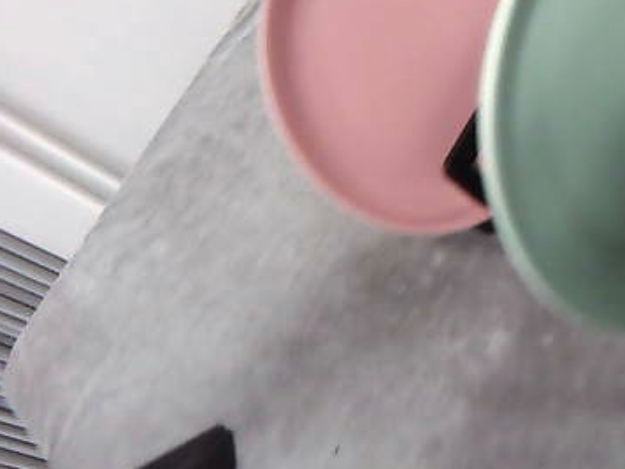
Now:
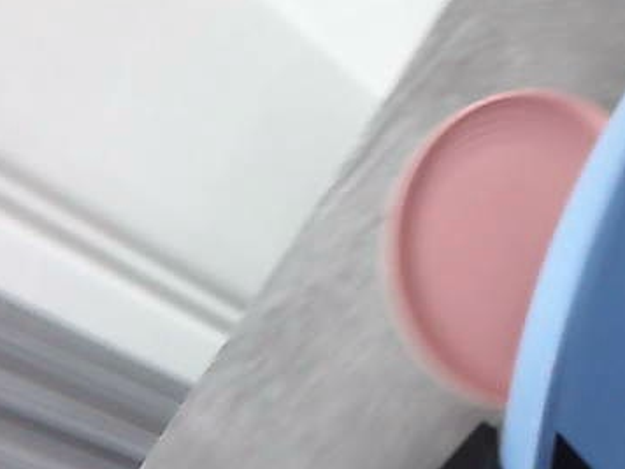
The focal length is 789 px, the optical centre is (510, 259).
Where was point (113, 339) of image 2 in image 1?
[1, 221]
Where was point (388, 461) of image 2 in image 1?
[280, 310]
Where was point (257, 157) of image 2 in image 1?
[153, 24]
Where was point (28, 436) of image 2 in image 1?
out of view
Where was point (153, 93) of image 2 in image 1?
out of view
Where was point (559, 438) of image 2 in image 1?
on the gripper
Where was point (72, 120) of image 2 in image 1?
out of view
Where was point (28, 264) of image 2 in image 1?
out of view
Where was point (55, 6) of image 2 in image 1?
out of view
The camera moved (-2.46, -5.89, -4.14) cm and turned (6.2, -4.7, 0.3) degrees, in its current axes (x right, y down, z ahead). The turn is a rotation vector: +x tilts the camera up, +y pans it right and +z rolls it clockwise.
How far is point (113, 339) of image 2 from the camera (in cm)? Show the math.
In image 1: (1, 221)
Lens distortion: small
With the camera's turn undone = (1, 221) rotated by (-6.2, 4.7, -0.3) degrees = (88, 309)
Disparity in y = 309 - 339 = -30 px
Pixels from centre = 309 - 259 = 50 px
Depth = (focal length * move down - pixels from centre * move ahead) / disparity = (789 * (-5.89) - 50 * (-4.14)) / (-30) = (-4647.21 - (-207)) / (-30) = -4440.21 / (-30) = 148.0 cm
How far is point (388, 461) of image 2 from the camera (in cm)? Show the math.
In image 1: (280, 310)
Lens distortion: small
With the camera's turn undone = (280, 310) rotated by (-6.2, 4.7, -0.3) degrees = (347, 396)
Disparity in y = 396 - 461 = -65 px
Pixels from centre = 396 - 259 = 137 px
Depth = (focal length * move down - pixels from centre * move ahead) / disparity = (789 * (-5.89) - 137 * (-4.14)) / (-65) = (-4647.21 - (-567.18)) / (-65) = -4080.03 / (-65) = 62.8 cm
